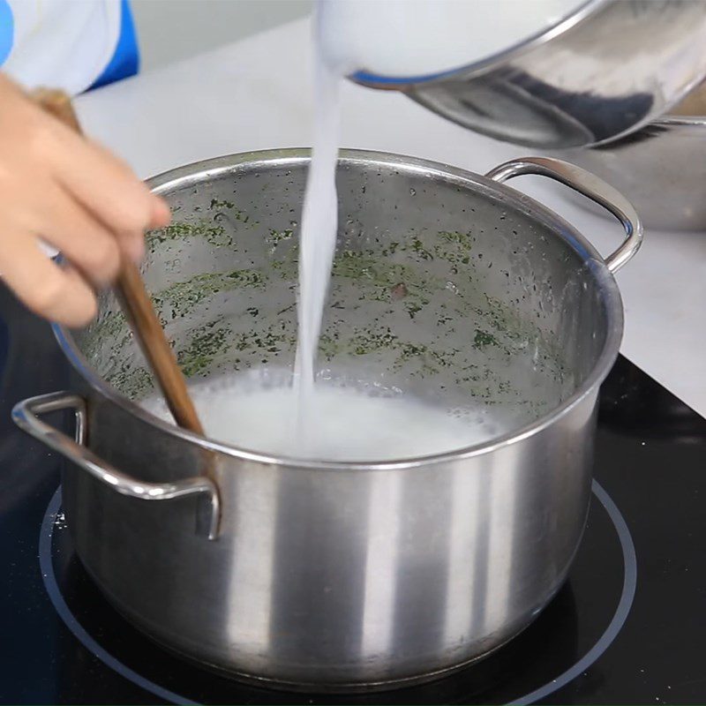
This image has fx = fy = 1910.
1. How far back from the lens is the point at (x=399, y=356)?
42.0 inches
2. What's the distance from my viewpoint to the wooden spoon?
31.7 inches
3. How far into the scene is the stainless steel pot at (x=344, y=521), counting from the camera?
30.4 inches
